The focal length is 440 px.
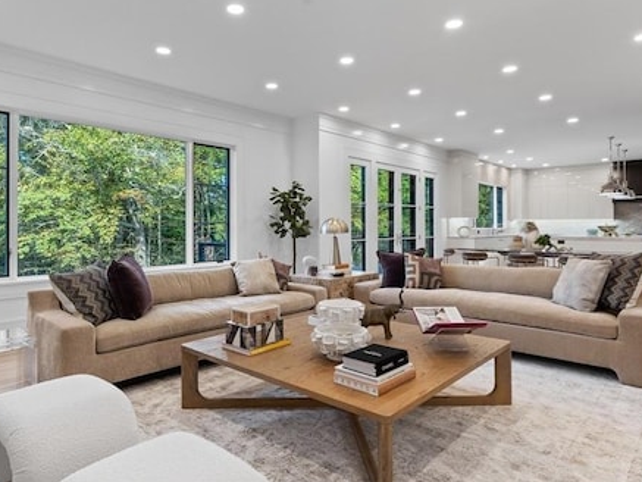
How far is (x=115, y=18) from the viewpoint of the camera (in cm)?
339

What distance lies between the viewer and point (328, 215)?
265 inches

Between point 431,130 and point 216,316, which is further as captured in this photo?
point 431,130

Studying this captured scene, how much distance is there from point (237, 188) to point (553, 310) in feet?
13.5

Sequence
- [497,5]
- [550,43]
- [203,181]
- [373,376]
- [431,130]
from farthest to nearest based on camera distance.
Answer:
[431,130] → [203,181] → [550,43] → [497,5] → [373,376]

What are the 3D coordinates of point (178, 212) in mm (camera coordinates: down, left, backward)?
(-389, 1920, -5686)

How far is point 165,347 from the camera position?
327cm

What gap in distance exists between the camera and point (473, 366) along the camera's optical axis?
2421 millimetres

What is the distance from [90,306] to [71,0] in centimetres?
231

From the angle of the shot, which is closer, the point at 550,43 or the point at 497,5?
the point at 497,5

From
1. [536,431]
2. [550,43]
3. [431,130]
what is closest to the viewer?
[536,431]

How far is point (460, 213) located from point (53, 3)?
8.81m

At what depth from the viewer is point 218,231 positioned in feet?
20.0

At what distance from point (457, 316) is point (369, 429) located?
2.88 feet

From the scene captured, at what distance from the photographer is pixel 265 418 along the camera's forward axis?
2652 millimetres

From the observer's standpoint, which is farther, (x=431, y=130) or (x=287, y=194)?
(x=431, y=130)

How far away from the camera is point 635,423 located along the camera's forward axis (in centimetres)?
273

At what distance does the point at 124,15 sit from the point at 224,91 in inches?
83.4

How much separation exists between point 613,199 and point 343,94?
399 inches

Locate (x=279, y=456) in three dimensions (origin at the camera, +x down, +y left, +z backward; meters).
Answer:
(1.08, 0.21, -2.23)

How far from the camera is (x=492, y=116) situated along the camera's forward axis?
6.97m

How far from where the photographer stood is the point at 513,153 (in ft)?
34.6

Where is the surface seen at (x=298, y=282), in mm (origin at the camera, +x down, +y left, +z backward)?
(480, 272, -5091)
